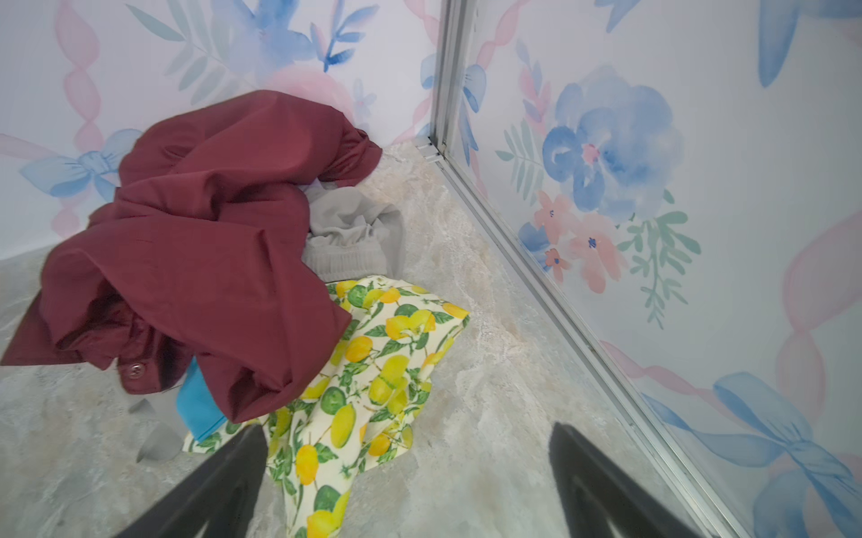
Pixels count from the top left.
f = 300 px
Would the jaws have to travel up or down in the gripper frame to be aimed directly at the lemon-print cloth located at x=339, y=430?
Down.
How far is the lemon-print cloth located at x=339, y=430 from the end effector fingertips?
12.8 centimetres.
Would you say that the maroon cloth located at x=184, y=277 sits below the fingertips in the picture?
No.
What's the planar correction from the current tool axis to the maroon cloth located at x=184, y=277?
Left 16.9 centimetres, down 2.3 centimetres.
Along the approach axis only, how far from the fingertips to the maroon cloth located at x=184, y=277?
14.5 centimetres.
